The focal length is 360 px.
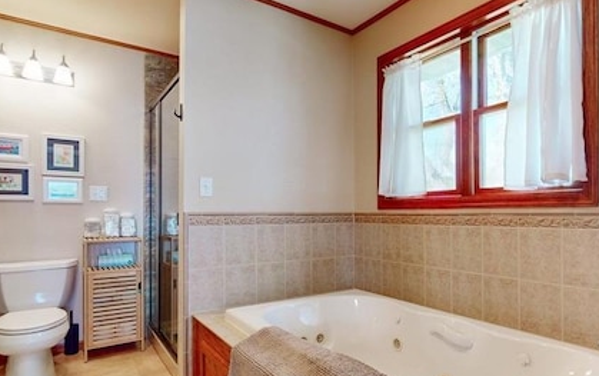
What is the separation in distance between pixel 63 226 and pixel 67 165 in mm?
464

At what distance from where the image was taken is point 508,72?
6.11 feet

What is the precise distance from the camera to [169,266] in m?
2.56

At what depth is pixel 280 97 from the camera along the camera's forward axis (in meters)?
2.46

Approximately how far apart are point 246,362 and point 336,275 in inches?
51.9

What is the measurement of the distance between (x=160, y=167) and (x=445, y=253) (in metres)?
2.24

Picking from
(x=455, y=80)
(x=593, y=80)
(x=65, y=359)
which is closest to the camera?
(x=593, y=80)

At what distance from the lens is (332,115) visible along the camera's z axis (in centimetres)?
269

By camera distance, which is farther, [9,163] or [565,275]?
[9,163]

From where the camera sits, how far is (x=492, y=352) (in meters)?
1.51

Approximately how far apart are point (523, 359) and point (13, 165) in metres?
3.29

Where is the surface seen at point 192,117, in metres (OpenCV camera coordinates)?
(-0.62, -0.40, 2.12)

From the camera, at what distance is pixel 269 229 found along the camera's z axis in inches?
92.1

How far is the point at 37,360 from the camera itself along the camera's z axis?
2103 millimetres

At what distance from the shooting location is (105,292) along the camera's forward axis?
2.57 metres

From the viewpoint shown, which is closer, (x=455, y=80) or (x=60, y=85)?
(x=455, y=80)

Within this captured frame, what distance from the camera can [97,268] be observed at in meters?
2.64

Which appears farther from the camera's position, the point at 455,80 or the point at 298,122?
the point at 298,122

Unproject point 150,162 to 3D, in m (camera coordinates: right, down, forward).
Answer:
(-1.25, -0.20, 3.05)

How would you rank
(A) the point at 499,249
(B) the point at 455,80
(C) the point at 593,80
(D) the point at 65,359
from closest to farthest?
1. (C) the point at 593,80
2. (A) the point at 499,249
3. (B) the point at 455,80
4. (D) the point at 65,359

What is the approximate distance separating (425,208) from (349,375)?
4.36ft

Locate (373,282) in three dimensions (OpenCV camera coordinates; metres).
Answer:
(0.54, 0.68, 2.50)

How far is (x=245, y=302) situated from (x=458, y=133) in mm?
1630
